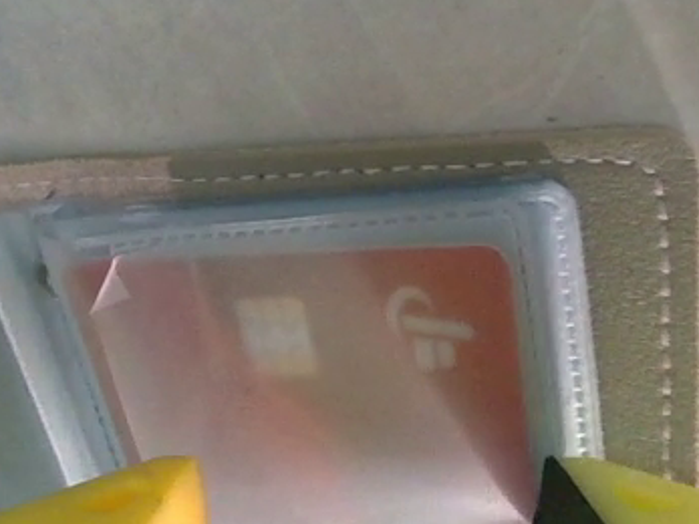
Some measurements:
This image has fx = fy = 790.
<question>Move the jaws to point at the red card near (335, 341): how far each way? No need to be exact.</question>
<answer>0 cm to the left / 2 cm up.</answer>
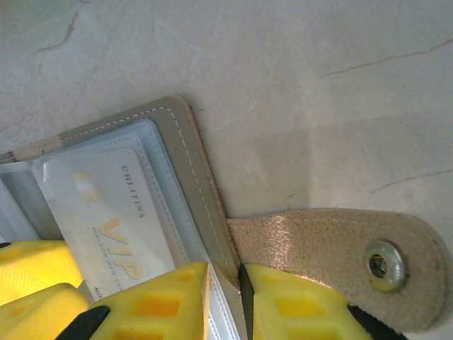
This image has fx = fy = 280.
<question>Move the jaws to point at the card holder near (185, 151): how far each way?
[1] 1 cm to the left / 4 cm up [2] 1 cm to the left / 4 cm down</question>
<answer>1</answer>
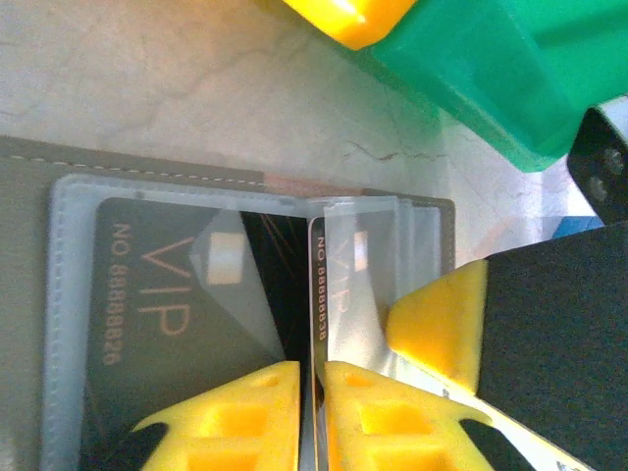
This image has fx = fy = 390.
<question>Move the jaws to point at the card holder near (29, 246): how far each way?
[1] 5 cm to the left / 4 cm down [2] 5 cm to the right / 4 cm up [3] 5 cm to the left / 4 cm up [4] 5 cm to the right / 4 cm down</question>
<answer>3</answer>
